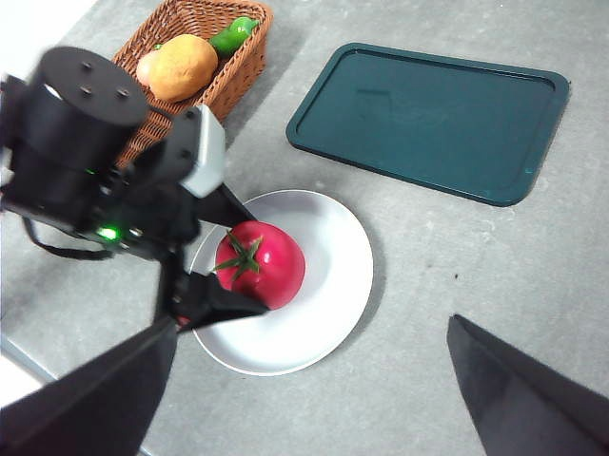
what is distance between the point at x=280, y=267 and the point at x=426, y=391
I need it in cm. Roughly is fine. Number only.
15
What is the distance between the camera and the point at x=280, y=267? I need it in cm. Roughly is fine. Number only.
35
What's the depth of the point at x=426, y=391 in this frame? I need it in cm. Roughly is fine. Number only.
34
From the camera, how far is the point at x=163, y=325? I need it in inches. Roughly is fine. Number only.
5
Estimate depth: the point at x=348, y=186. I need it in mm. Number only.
449
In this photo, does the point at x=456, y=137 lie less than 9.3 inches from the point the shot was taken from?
Nope
